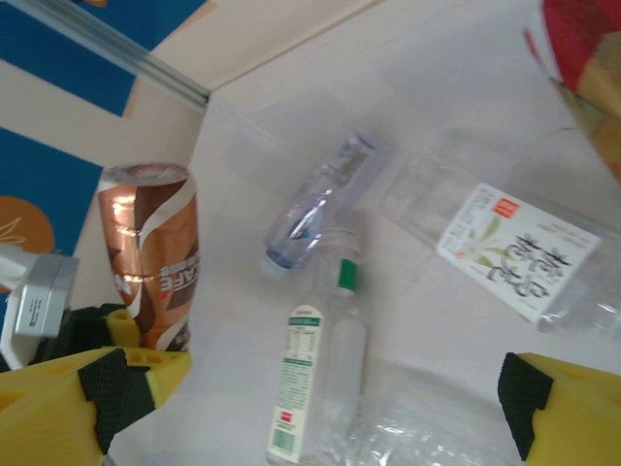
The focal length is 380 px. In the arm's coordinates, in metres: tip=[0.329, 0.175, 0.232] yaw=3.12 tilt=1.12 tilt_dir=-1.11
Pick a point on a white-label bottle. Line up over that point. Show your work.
White-label bottle: at (514, 252)
Where the gripper would land: (553, 399)
Error right in the image ≈ 0.010 m (measured in the arm's xy plane; from this camera angle, the point appears left of the landing spot)
Error up in the image ≈ 0.081 m
Image right, in the arm's axes = (cos(yaw), sin(yaw)) = (cos(3.12), sin(3.12)) = (-1.000, 0.022)
Image up, in the arm's axes = (-sin(yaw), cos(yaw)) = (-0.022, -1.000)
Move = error right × image right + error up × image up = 0.010 × (-1.000, 0.022) + 0.081 × (-0.022, -1.000) = (-0.012, -0.081) m
New position = tip + move = (0.329, 0.175) + (-0.012, -0.081) = (0.317, 0.094) m
Length of the move = √((-0.012)² + (-0.081)²) = 0.082 m
Lined up to begin with (within 0.02 m)? 0.082 ≥ 0.02, so no
